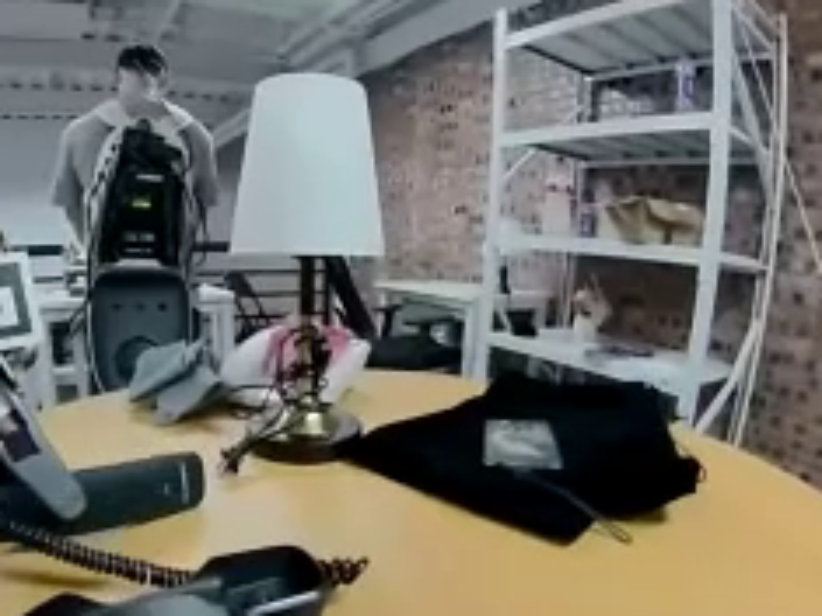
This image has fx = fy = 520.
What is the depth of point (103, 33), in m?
3.487
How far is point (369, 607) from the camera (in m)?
0.323
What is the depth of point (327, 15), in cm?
325.9
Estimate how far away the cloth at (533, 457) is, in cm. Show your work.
Physical size: about 33.3 cm
Edge pixels: (352, 444), (701, 470)
Apparent size = sqrt((701 - 352)^2 + (470 - 444)^2) = 350 px
Depth = focal length * physical size / apparent size = 520 * 33.3 / 350 = 49.5 cm
